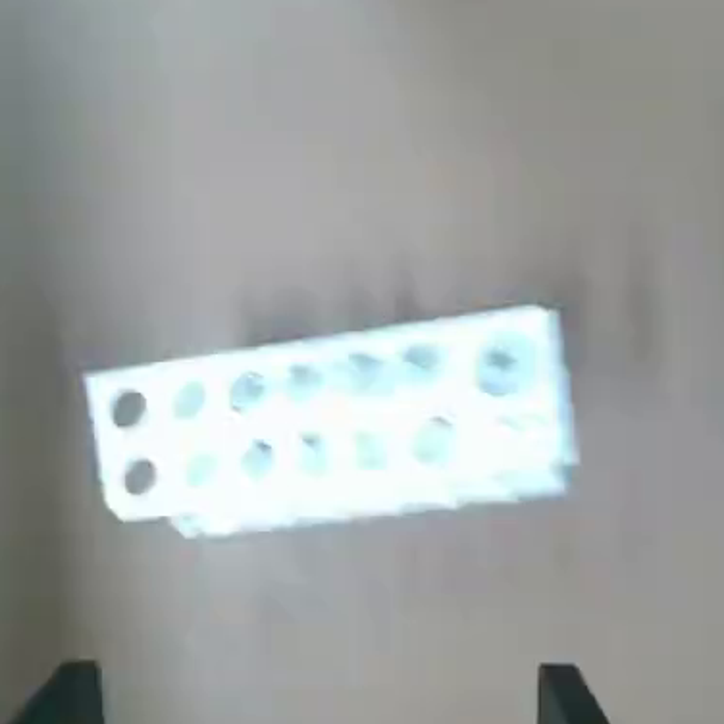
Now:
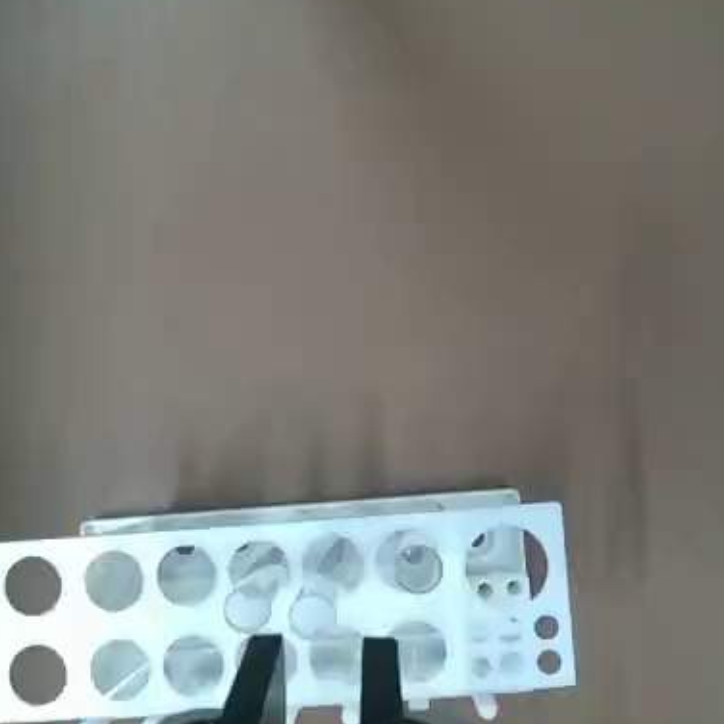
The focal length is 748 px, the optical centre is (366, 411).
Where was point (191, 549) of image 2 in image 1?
[248, 370]
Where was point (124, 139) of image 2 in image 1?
[168, 24]
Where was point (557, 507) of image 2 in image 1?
[553, 314]
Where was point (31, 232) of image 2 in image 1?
[100, 120]
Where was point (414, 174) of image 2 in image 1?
[430, 23]
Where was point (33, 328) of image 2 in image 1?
[112, 205]
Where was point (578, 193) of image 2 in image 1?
[588, 22]
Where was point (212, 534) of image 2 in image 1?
[262, 354]
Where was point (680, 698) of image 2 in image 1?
[697, 490]
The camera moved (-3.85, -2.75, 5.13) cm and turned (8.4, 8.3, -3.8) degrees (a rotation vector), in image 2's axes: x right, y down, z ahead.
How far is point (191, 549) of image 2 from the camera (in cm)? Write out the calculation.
Match in image 1: (248, 370)
Lens distortion: small
Without the rotation = (248, 370) rotated by (-8.4, -8.3, 3.8) degrees = (132, 469)
Parallax in y = 469 − 549 = -80 px
Pixels from centre = 469 − 411 = 58 px
Depth = (focal length × move down − pixels from centre × move ahead) / parallax = (748 × (-2.75) − 58 × 5.13) / (-80) = (-2057 − 297.54) / (-80) = -2354.54 / (-80) = 29.4 cm
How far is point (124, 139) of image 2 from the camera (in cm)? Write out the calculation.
Match in image 1: (168, 24)
Lens distortion: small
Without the rotation = (168, 24) rotated by (-8.4, -8.3, 3.8) degrees = (86, 125)
Parallax in x = 86 − 124 = -38 px
Pixels from centre = 86 − 366 = -280 px
Depth = (focal length × move right − pixels from centre × move ahead) / parallax = (748 × (-3.85) − (-280) × 5.13) / (-38) = (-2879.8 − (-1436.4)) / (-38) = -1443.4 / (-38) = 38.0 cm
